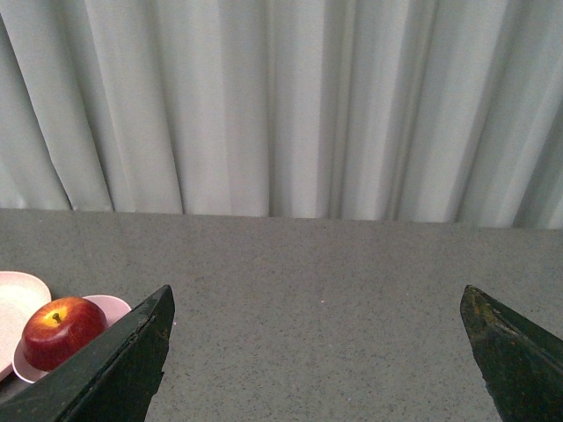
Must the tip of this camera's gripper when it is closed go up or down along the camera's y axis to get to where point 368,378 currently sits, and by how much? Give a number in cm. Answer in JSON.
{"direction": "down", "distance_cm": 16.4}

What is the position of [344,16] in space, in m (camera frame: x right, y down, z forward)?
(0.098, -0.314, 0.547)

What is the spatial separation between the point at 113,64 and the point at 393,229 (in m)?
0.565

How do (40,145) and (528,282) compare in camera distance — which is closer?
(528,282)

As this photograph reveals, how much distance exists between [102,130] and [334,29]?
44.5 centimetres

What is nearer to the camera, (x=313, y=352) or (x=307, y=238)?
(x=313, y=352)

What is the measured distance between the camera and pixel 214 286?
532 mm

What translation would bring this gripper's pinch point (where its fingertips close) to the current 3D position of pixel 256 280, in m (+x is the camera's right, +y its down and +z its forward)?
(-0.047, 0.079, 0.442)

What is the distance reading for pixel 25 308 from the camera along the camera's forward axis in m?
0.485

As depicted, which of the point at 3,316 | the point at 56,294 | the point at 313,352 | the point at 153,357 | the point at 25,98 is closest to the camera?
the point at 153,357

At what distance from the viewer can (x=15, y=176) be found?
0.688m

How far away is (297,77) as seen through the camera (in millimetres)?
579

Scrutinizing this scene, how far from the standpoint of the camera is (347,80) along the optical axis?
612mm

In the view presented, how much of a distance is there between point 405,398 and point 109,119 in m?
0.627

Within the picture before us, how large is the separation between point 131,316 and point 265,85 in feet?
1.866

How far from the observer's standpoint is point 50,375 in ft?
0.215

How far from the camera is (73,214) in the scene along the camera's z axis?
71.8cm

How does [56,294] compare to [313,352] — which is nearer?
[313,352]

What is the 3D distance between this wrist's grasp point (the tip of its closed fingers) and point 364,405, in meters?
0.334

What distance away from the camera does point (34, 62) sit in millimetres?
549

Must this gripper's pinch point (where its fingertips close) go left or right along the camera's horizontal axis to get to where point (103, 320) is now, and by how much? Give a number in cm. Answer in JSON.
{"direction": "left", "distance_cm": 20.8}

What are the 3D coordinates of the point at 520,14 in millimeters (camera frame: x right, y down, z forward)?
(372, -314, 542)

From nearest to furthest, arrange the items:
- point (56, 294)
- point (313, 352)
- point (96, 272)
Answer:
point (313, 352)
point (56, 294)
point (96, 272)

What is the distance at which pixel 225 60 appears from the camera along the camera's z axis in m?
0.547

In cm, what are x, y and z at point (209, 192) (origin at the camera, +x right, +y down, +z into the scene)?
(-14.4, -4.4, 70.1)

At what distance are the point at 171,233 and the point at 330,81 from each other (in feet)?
1.295
